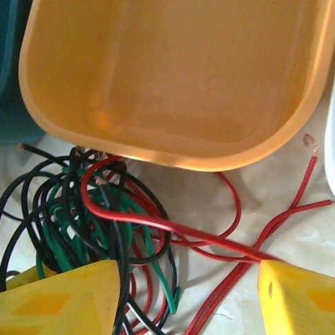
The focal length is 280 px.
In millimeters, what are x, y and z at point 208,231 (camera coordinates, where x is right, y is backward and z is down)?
(27, -180, 42)

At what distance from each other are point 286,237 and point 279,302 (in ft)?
0.331

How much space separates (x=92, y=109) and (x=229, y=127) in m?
0.100

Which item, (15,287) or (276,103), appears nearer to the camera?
(15,287)

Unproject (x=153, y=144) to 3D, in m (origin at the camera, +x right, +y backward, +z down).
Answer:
(-0.009, -0.191, -0.016)

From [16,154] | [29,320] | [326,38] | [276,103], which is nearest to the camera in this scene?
[29,320]

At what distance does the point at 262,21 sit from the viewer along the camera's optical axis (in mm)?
181

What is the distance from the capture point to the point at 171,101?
197 mm

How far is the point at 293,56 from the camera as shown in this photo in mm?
169

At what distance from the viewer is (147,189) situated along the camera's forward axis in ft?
0.611

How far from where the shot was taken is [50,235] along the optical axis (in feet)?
0.566

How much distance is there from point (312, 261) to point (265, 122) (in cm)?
8.9

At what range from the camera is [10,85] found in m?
0.168

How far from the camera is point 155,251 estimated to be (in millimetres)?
187

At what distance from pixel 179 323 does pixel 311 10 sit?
0.220 m

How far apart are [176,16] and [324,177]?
0.154 m

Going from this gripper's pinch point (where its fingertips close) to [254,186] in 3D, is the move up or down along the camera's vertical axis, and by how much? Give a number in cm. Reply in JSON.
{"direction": "up", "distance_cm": 2.4}

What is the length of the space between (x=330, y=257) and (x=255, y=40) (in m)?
0.147

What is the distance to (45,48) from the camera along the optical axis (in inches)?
6.63

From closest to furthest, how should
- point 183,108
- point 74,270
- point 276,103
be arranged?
point 74,270 < point 276,103 < point 183,108

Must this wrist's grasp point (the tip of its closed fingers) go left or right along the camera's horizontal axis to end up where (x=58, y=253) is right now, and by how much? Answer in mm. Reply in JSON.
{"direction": "left", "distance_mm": 73}

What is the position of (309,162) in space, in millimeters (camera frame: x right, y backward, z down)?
(88, -163, -3)

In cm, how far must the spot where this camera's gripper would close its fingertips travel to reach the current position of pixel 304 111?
7.8

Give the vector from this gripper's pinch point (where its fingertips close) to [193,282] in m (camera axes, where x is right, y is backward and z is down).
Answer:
(0.010, -0.087, 0.040)

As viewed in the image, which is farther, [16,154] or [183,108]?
[16,154]

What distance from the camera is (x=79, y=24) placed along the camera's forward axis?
0.614ft

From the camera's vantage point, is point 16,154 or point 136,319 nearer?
point 136,319
